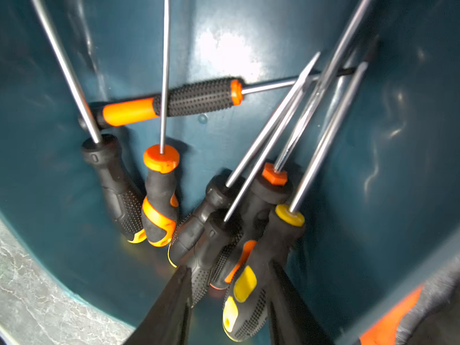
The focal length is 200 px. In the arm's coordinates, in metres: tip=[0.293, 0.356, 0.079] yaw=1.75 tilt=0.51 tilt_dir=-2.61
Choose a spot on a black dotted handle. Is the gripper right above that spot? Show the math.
Black dotted handle: at (205, 271)
Going straight down, the gripper lands at: (236, 254)
Error right in the image ≈ -0.018 m
Error up in the image ≈ -0.008 m
Image right, in the arm's axes = (cos(yaw), sin(yaw)) = (cos(1.75), sin(1.75)) = (-0.178, 0.984)
Image up, in the arm's axes = (-sin(yaw), cos(yaw)) = (-0.984, -0.178)
Move = error right * image right + error up * image up = -0.018 * (-0.178, 0.984) + (-0.008) * (-0.984, -0.178) = (0.011, -0.016) m
Target = tip + move = (0.293, 0.356) + (0.011, -0.016) = (0.304, 0.340) m
Length of the move = sqrt(0.011^2 + (-0.016)^2) = 0.019 m
Lined up (within 0.02 m)? 0.019 < 0.02, so yes
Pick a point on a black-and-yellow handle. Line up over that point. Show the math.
Black-and-yellow handle: at (256, 271)
Going straight down, the gripper lands at: (236, 254)
Error right in the image ≈ 0.013 m
Error up in the image ≈ 0.000 m
Image right, in the arm's axes = (cos(yaw), sin(yaw)) = (cos(1.75), sin(1.75)) = (-0.178, 0.984)
Image up, in the arm's axes = (-sin(yaw), cos(yaw)) = (-0.984, -0.178)
Move = error right * image right + error up * image up = 0.013 * (-0.178, 0.984) + 0.000 * (-0.984, -0.178) = (-0.002, 0.013) m
Target = tip + move = (0.293, 0.356) + (-0.002, 0.013) = (0.291, 0.369) m
Length of the move = sqrt((-0.002)^2 + 0.013^2) = 0.013 m
Lined up already (within 0.02 m)? 0.013 < 0.02, so yes
